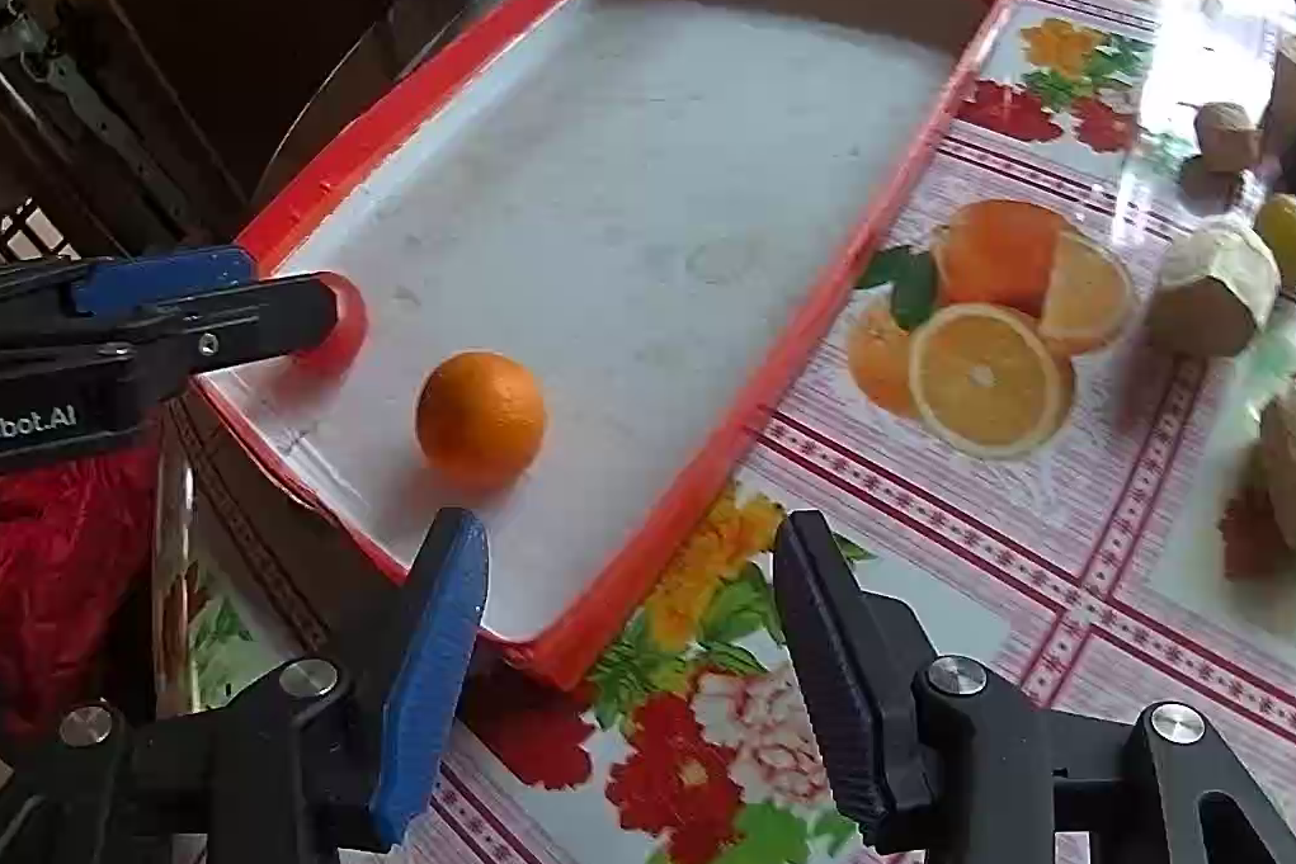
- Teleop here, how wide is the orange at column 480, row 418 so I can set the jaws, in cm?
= 3.3
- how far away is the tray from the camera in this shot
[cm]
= 27.0
